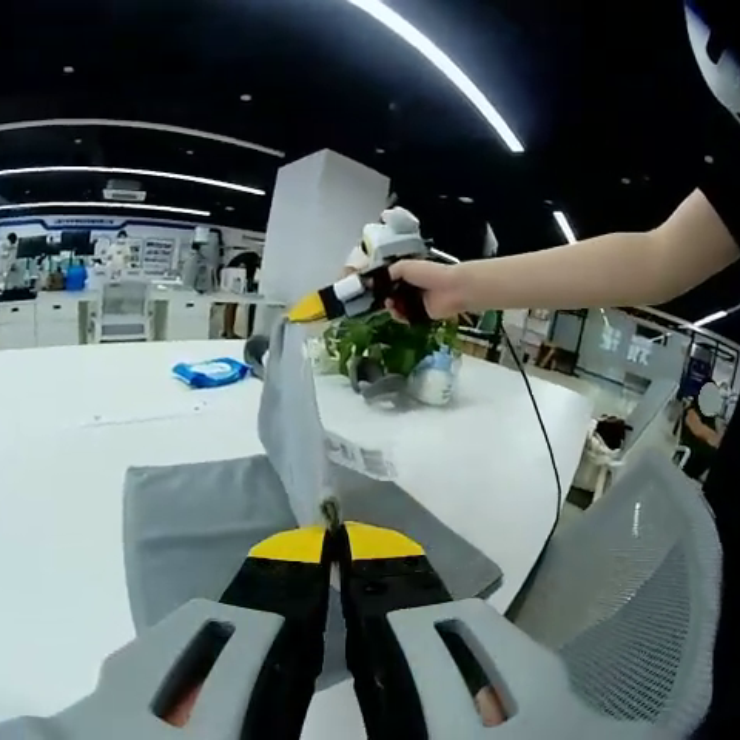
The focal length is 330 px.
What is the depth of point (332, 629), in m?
0.21
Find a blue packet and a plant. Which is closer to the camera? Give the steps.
Blue packet: pixel (213, 373), depth ≈ 72.4 cm
Plant: pixel (398, 346), depth ≈ 81.4 cm
Depths: 72.4 < 81.4
Closer: blue packet
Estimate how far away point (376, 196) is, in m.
3.67
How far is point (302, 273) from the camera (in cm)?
341.0
